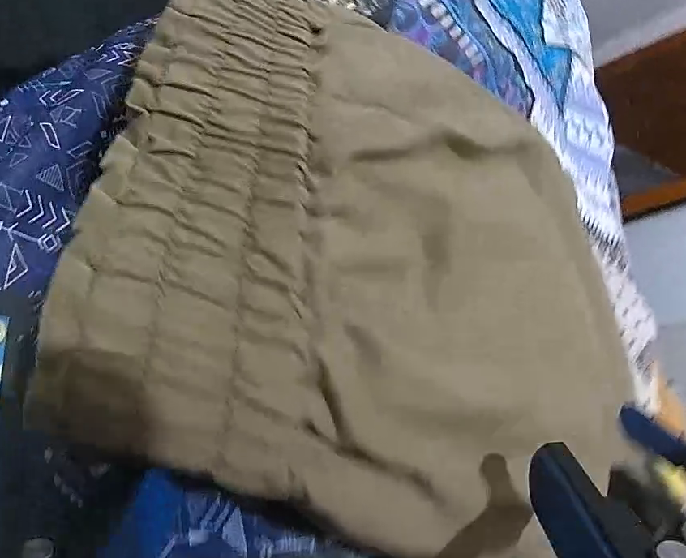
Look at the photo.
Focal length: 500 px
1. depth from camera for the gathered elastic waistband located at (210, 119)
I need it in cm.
The gathered elastic waistband located at (210, 119) sits about 12.9 centimeters away.
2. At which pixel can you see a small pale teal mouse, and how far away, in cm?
I can't find the small pale teal mouse in this picture.
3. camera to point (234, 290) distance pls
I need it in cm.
Roughly 11.1 centimeters from the viewpoint.
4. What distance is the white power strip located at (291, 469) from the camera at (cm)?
This image doesn't seem to have a white power strip in it.
